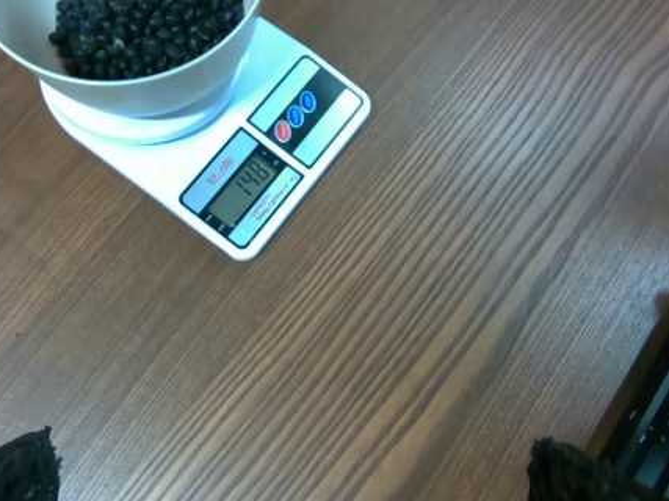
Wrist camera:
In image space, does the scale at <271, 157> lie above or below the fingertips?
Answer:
In the picture, the scale at <271, 157> is above the fingertips.
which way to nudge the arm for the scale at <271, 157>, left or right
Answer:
Left, no doubt.
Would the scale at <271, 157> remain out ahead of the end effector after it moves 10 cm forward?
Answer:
Yes.
